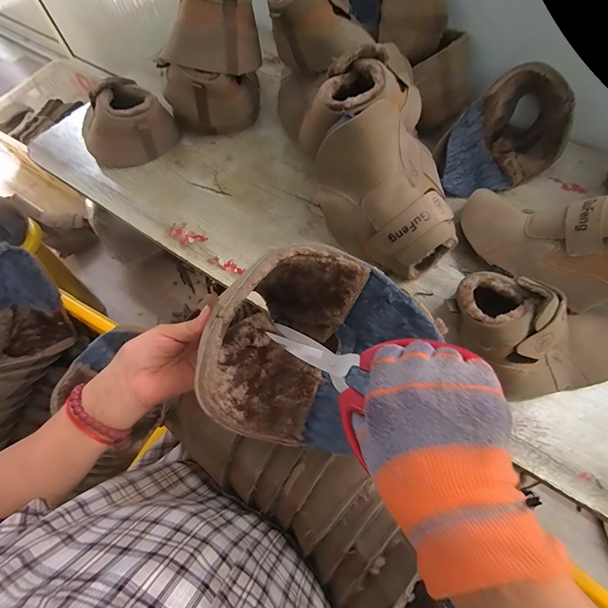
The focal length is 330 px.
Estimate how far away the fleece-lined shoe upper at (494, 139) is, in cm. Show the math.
Endpoints: (445, 194), (567, 83)
Physical span ≈ 27.3 cm
Apparent span = √((567 - 445)² + (194 - 83)²) = 165 px
Depth = focal length × physical span / apparent span = 330 × 27.3 / 165 = 54.6 cm
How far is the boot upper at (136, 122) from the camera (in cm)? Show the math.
Endpoints: (81, 131), (179, 131)
Physical span ≈ 17.2 cm
Apparent span = 179 - 81 = 98 px
Depth = focal length × physical span / apparent span = 330 × 17.2 / 98 = 57.9 cm
